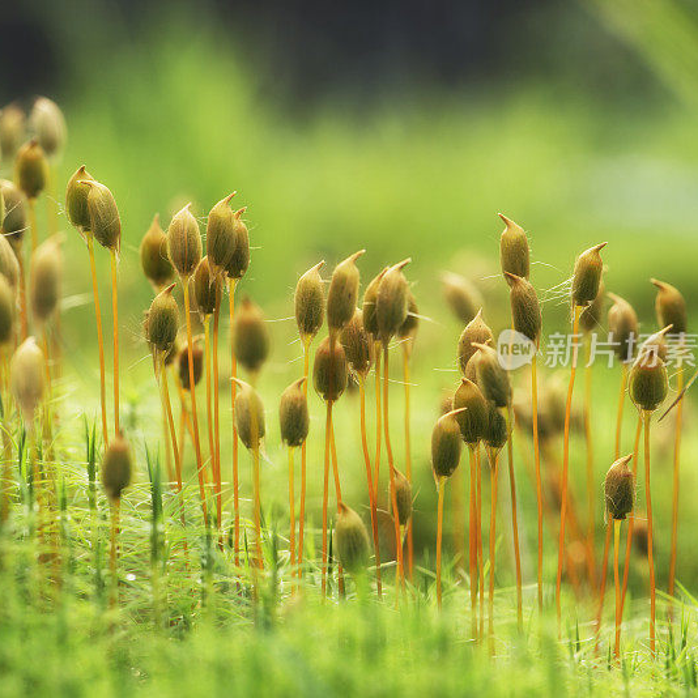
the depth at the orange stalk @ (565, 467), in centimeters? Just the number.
12.0
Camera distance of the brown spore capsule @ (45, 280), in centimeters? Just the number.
10.8
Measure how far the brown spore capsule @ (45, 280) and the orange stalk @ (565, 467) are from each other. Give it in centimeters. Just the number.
4.3
